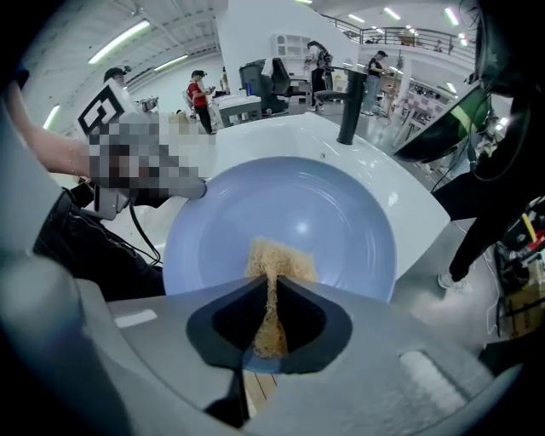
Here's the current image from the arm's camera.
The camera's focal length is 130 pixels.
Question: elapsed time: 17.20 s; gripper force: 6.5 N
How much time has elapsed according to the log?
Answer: The elapsed time is 17.20 s.

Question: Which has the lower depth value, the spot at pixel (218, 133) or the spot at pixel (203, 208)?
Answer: the spot at pixel (203, 208)

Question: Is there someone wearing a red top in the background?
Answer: Yes, a person in the background is wearing a red top.

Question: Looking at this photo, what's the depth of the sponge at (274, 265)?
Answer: approx. 11.9 cm

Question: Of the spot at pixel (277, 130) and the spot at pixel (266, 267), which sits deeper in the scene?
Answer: the spot at pixel (277, 130)

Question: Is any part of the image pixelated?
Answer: Yes, a patch on the left side of the image is pixelated.

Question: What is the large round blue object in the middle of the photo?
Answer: It is a blue plate or shallow dish.

